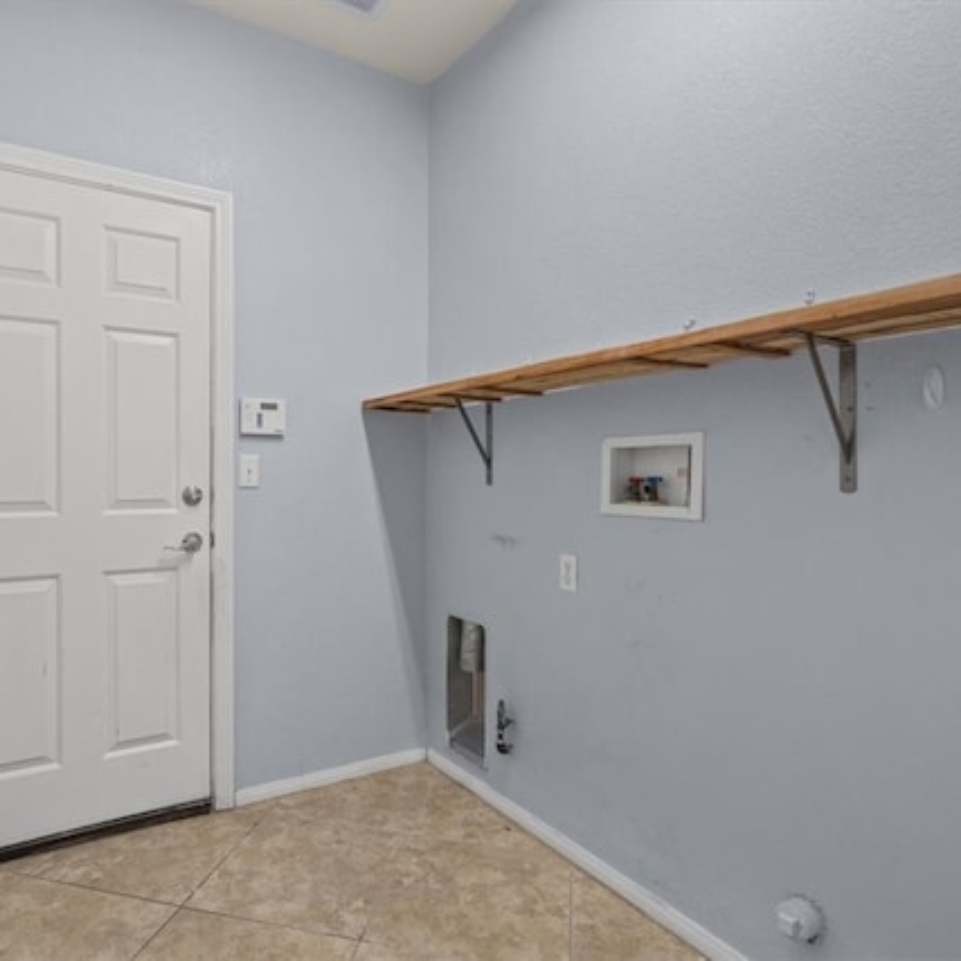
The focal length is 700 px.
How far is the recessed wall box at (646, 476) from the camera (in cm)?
187.0
